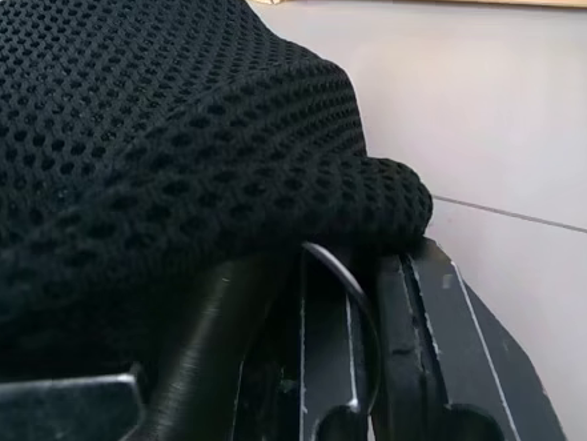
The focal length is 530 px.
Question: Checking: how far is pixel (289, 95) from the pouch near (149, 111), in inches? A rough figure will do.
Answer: About 1 inch apart.

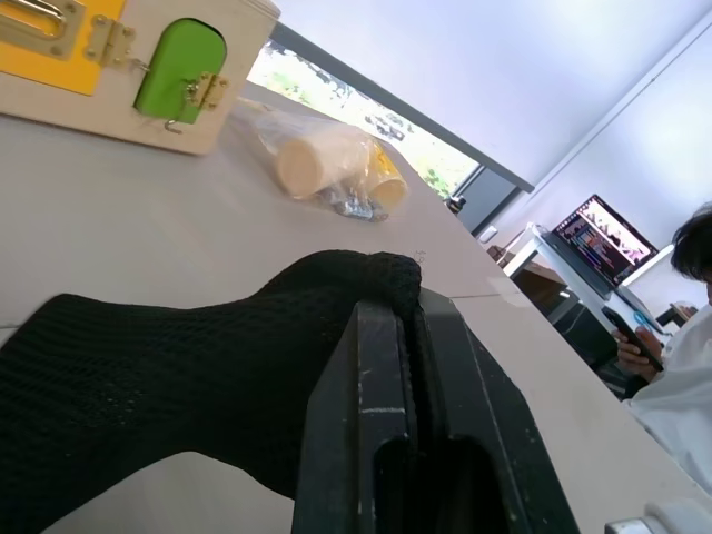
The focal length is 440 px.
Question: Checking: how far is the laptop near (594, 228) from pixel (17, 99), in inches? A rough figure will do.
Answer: About 55 inches apart.

